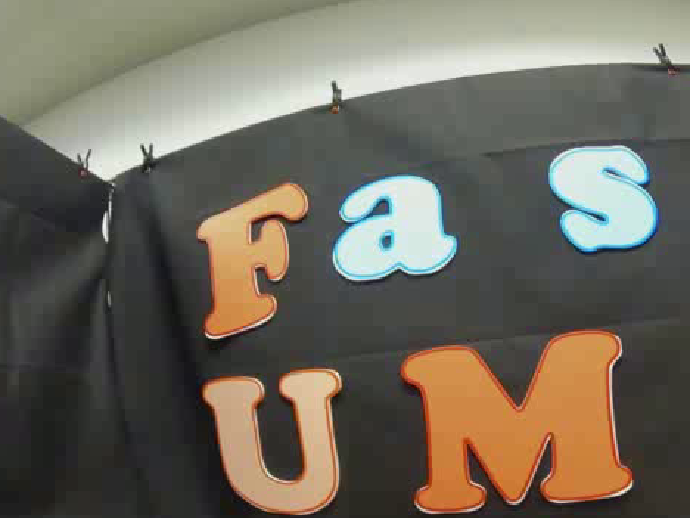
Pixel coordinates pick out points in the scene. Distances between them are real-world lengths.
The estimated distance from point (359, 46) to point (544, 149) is 55.7 inches.
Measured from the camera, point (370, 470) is 29.5 inches away.
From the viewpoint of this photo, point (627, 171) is 30.8 inches away.
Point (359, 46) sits 76.8 inches from the camera.
